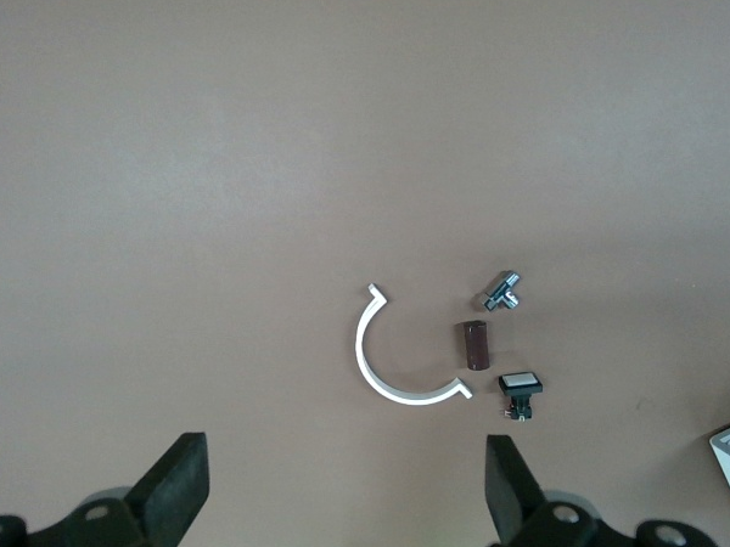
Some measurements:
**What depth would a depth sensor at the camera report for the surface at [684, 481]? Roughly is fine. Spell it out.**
Sixty-six centimetres.

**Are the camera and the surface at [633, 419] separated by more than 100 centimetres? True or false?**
False.

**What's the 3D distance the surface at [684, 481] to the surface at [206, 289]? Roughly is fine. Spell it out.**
Seventy-three centimetres.

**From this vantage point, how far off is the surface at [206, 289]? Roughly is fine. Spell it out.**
Sixty-three centimetres.

